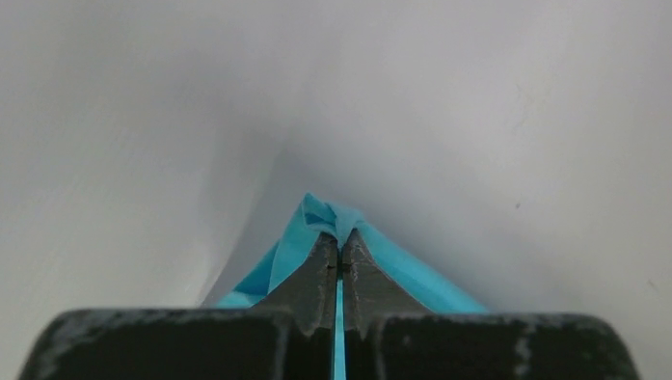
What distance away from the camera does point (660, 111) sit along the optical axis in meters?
0.253

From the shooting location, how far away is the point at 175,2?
211 millimetres

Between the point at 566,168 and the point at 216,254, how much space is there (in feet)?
0.678

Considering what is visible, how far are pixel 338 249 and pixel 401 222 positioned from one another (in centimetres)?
11.3

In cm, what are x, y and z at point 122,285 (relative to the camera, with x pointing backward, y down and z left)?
(-20.8, 4.8, 10.6)

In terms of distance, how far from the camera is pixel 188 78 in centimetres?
21.2

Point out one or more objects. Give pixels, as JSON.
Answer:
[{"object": "teal cloth", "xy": [320, 219]}]

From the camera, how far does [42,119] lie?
0.664 feet

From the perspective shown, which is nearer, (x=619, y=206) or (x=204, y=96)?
(x=204, y=96)

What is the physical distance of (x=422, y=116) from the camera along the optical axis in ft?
0.756

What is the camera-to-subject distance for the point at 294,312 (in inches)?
3.08

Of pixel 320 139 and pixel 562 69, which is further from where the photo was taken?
pixel 562 69

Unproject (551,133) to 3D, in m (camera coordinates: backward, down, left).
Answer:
(-0.242, -0.034, -0.129)

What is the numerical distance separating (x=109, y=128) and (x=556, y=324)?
0.221 m

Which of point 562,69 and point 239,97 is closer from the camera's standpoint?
point 239,97

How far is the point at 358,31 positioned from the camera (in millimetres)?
225

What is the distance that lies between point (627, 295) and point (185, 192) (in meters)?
0.268

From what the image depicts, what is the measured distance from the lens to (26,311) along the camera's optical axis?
0.661 ft
